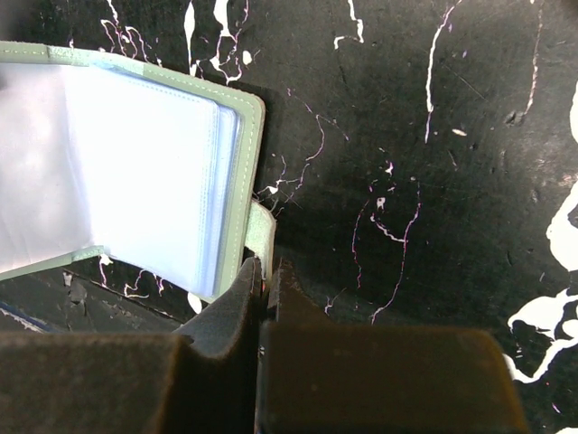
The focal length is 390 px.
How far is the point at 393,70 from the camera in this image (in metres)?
0.127

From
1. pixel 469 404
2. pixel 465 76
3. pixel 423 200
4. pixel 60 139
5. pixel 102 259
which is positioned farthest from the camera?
pixel 102 259

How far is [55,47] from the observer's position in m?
0.163

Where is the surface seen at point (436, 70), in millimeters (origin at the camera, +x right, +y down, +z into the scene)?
(46, -46, 122)

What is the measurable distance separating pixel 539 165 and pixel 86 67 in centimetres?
17.6

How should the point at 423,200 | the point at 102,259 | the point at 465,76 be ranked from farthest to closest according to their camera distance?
the point at 102,259 > the point at 423,200 > the point at 465,76

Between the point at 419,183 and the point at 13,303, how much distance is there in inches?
12.53

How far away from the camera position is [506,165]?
12.4 centimetres

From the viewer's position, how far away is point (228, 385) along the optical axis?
0.188ft

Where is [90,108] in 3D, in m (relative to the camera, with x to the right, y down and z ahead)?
(-0.087, -0.048, 0.171)

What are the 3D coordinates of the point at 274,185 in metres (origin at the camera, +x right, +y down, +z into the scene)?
(-0.006, -0.013, 0.162)

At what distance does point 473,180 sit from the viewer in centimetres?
13.0

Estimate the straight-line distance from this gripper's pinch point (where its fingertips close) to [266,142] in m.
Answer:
0.049

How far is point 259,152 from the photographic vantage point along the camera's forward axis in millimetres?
159

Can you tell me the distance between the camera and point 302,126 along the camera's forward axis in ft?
0.483

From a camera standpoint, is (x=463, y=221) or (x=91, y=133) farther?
(x=91, y=133)

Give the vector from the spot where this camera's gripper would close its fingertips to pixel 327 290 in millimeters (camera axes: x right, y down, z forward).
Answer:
(24, 13, 23)

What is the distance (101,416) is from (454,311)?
148mm

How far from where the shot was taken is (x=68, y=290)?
0.262m

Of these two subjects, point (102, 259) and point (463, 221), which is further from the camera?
point (102, 259)

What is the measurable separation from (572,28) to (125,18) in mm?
156

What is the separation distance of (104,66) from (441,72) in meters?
0.135

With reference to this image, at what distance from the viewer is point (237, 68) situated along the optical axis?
0.148m

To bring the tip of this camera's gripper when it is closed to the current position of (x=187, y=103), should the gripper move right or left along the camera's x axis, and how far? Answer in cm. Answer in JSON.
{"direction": "left", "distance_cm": 3.3}

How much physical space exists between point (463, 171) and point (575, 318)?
6.5 centimetres

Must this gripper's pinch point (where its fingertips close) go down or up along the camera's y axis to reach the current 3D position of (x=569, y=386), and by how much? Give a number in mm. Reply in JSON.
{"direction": "down", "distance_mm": 44}

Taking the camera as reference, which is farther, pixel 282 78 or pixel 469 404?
pixel 282 78
